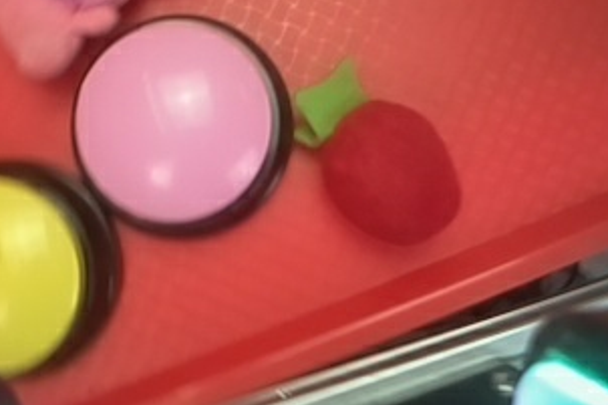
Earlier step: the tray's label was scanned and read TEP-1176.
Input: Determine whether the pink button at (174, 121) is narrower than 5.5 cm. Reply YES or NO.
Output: NO
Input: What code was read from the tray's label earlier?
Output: The tray's label read TEP-1176.
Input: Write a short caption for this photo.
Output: Round buttons and a plush fruit on a red tray
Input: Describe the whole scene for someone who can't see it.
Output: A red, textured tray holds a round pink button with a dark rim, part of a similar yellow button, and a soft red fruit-shaped toy with a green leaf. Part of a pink plush-looking item shows at the top left. Beyond the tray's edge there is a metallic rail and something dark with a glowing teal area.
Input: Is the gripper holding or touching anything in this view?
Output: Nothing that can be seen
